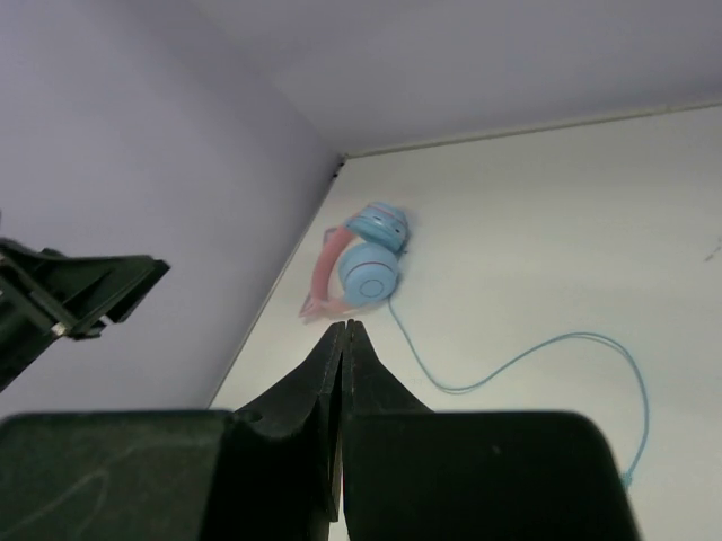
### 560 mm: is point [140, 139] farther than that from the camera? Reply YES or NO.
YES

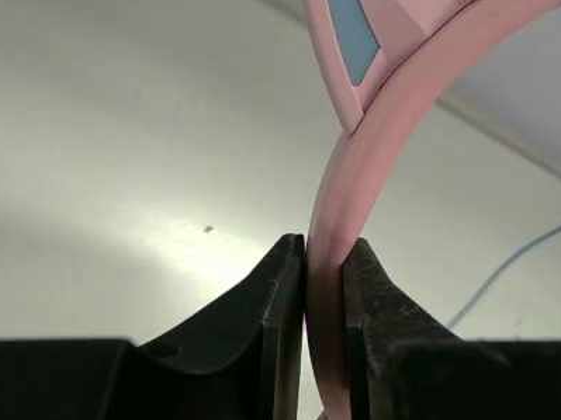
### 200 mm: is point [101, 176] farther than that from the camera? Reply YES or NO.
YES

